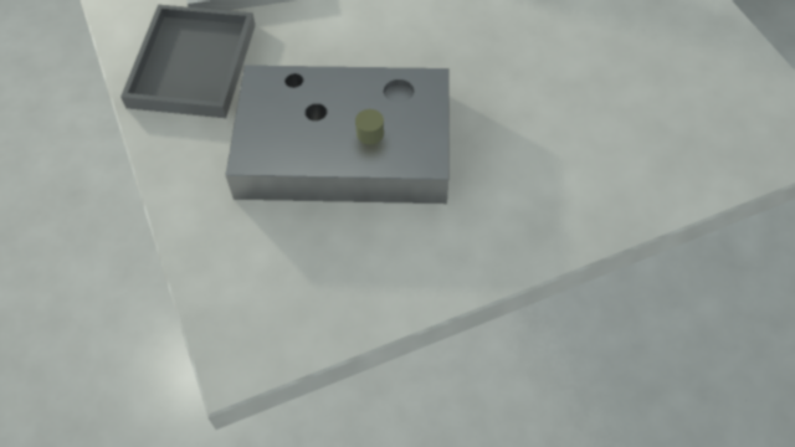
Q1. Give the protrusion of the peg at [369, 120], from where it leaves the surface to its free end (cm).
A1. 1.7

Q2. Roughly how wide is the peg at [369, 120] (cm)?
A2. 2.2

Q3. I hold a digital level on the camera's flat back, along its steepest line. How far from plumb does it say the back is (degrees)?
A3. 58

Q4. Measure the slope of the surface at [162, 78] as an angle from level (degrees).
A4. 0

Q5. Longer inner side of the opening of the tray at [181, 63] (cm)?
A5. 10.1

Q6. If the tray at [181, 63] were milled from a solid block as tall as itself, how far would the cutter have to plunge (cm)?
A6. 1.1

